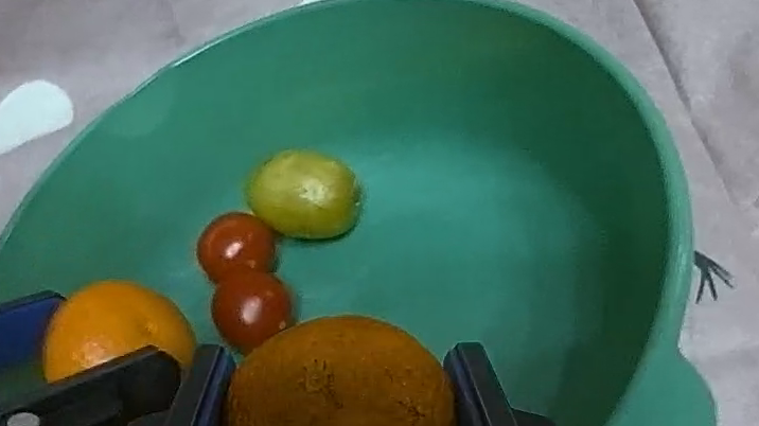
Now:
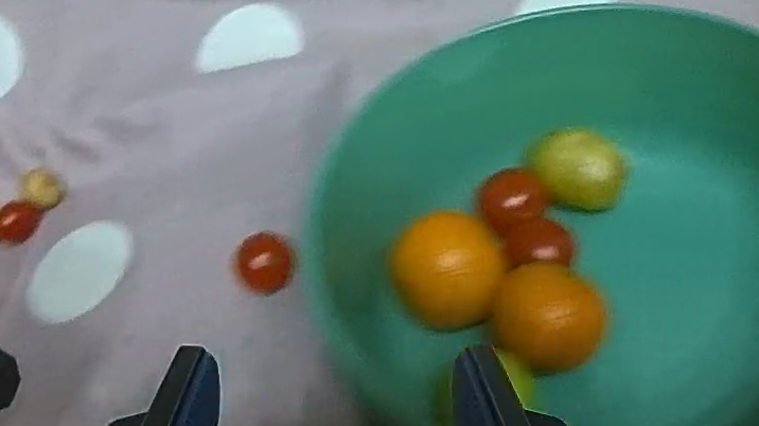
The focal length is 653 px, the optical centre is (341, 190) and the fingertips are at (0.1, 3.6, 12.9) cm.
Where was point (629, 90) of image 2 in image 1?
[354, 95]
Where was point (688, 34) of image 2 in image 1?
[399, 20]
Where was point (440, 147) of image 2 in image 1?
[147, 206]
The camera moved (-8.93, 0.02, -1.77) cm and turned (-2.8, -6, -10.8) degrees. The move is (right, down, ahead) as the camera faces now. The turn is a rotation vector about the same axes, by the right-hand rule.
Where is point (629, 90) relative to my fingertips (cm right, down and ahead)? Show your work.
Match in image 1: (354, 95)
Lens distortion: too large to triangulate
Depth: about 26.6 cm
Right of the camera: about 12.7 cm
Down from the camera: about -4.4 cm
Offset = (right, down, depth) - fingertips = (12.7, -4.4, 26.6) - (0.1, 3.6, 12.9) = (12.6, -8.0, 13.7) cm
Between the fingers? no
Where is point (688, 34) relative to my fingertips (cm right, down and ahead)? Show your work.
Match in image 1: (399, 20)
Lens distortion: too large to triangulate
Depth: about 23.9 cm
Right of the camera: about 14.5 cm
Down from the camera: about -6.5 cm
Offset = (right, down, depth) - fingertips = (14.5, -6.5, 23.9) - (0.1, 3.6, 12.9) = (14.4, -10.1, 11.0) cm
Between the fingers? no
